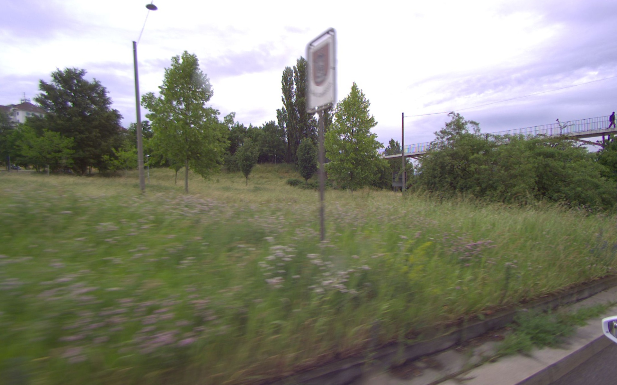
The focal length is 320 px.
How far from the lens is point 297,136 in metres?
64.6

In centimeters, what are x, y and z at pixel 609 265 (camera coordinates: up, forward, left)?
(-110, 512, -482)

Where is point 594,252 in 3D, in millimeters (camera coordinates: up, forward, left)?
(-879, 5062, -4532)

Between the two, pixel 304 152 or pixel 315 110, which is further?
pixel 304 152

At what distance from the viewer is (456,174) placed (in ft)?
42.4

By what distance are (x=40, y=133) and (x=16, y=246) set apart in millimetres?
50553

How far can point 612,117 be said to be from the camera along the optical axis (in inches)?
1202

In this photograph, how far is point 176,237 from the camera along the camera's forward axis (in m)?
3.99

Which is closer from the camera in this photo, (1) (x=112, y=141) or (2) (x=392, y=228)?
(2) (x=392, y=228)

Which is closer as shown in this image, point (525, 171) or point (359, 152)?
point (525, 171)

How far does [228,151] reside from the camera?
6228 centimetres

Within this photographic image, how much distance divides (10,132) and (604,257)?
71.5 metres

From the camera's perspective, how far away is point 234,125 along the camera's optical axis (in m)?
72.1

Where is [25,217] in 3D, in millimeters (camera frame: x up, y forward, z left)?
(-323, 4626, 4169)

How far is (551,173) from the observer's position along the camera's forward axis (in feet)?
36.3

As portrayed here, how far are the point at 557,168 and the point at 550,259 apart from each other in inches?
317

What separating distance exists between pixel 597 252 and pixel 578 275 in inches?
35.7

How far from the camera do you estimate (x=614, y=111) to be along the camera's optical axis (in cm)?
3044

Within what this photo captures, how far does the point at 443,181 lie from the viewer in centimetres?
1223

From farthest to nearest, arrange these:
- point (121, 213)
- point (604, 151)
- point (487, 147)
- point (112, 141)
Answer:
point (112, 141)
point (604, 151)
point (487, 147)
point (121, 213)

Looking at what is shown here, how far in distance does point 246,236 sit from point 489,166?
36.0 ft

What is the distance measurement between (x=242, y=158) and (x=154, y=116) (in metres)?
24.4

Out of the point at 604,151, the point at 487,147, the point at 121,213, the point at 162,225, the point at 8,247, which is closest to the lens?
the point at 8,247
